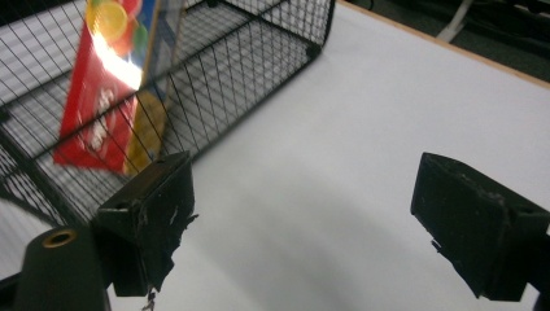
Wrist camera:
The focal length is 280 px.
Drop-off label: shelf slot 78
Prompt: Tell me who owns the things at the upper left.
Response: Can't tell from the photo.

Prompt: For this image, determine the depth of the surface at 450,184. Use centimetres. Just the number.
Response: 7.6

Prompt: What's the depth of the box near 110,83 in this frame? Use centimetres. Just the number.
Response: 20.0

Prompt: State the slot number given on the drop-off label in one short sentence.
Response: The drop-off label gives shelf slot 78.

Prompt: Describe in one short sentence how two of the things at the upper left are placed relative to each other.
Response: The red, yellow and blue package is in the black wire basket.

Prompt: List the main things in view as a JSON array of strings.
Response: ["black wire basket", "red, yellow and blue package", "white tabletop", "black gripper jaws"]

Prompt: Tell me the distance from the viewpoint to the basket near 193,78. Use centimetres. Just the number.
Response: 32.3

